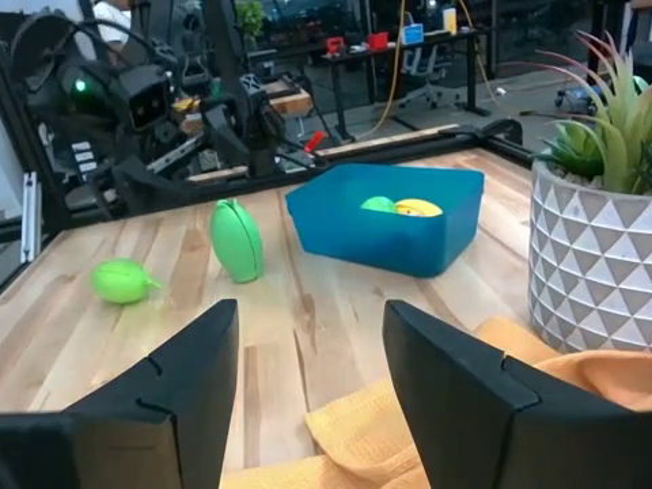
By true physical size, the smaller of the blue container located at (410, 245) and the lime toy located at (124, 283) is the lime toy.
Moving the blue container located at (410, 245) over to the yellow cloth located at (645, 381) requires a horizontal shift in the frame to the right.
Vertical direction of the yellow cloth located at (645, 381) from the lime toy in the frame: down
In the photo, the lime toy appears, relative to the blue container located at (410, 245), more to the left.
